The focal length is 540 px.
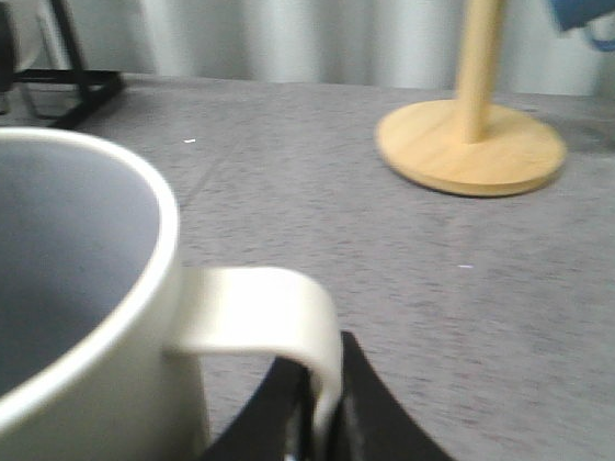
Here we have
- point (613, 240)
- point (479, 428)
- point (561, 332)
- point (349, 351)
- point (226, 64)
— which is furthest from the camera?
point (226, 64)

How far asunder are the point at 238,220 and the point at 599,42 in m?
0.24

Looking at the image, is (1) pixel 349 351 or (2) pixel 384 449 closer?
(2) pixel 384 449

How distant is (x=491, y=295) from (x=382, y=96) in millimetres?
269

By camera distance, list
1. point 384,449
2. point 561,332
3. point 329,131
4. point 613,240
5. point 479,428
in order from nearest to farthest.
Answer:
point 384,449 < point 479,428 < point 561,332 < point 613,240 < point 329,131

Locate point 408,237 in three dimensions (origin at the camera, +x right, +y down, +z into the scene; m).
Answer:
(0.057, 0.004, 0.306)

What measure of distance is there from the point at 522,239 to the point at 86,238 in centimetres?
25.1

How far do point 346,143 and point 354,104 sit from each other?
0.246 feet

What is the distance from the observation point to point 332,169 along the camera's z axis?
376mm

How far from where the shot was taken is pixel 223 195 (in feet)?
1.16

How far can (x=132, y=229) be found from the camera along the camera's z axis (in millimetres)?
104

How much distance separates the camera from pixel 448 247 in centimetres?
29.8

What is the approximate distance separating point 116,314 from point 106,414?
0.51 inches

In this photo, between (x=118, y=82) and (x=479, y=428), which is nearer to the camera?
(x=479, y=428)

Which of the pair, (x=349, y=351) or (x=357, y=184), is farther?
(x=357, y=184)

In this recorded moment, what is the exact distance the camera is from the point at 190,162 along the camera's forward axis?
391mm

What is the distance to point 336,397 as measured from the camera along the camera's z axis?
3.39 inches

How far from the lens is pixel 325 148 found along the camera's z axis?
15.81 inches

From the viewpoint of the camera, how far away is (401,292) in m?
0.27

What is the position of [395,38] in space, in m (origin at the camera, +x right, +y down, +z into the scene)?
(0.082, -0.180, 0.507)

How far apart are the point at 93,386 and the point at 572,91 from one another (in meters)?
0.52

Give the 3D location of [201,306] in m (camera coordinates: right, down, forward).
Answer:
(-0.017, 0.012, 0.085)

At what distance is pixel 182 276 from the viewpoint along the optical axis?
3.43 inches
